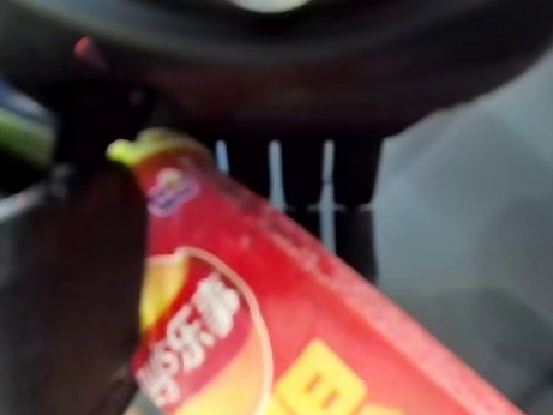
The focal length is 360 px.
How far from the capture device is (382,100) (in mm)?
64

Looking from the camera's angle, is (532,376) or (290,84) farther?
(532,376)

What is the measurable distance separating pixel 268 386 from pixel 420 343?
34mm

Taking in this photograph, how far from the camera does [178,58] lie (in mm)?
54

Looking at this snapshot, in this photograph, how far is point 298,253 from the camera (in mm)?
78

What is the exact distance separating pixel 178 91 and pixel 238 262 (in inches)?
1.35

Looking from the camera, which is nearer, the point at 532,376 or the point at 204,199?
the point at 204,199

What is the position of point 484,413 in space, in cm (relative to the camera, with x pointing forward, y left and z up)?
(6.9, -4.1, -4.1)

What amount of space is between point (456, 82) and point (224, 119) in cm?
4.4

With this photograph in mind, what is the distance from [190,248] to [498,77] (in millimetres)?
65

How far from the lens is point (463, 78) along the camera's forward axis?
6.0 centimetres

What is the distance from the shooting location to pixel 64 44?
53mm

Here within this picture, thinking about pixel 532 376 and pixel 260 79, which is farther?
pixel 532 376

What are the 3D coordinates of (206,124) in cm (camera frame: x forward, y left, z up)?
(7.8, 1.5, 1.8)

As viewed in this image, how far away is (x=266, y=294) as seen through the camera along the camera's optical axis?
7.4 cm

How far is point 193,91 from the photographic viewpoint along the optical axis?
0.210ft

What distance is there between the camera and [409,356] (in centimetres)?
7.3

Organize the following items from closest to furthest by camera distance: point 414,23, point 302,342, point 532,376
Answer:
point 414,23 < point 302,342 < point 532,376

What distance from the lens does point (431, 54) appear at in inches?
2.16

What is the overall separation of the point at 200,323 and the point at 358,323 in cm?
3.2

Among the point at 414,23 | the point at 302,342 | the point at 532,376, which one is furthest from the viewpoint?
the point at 532,376

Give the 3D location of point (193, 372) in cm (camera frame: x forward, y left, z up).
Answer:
(7.4, 1.7, -3.4)
